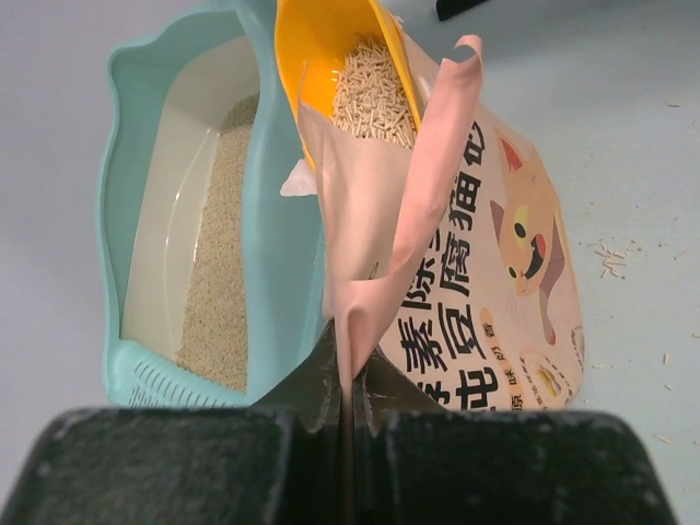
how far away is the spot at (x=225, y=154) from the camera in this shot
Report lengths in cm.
58.6

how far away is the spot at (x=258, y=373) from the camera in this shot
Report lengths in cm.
33.9

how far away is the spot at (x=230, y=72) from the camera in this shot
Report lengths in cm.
52.3

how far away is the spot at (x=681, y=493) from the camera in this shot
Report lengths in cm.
27.9

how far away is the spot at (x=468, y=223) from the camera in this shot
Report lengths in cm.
18.5

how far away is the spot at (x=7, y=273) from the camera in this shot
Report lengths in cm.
48.8

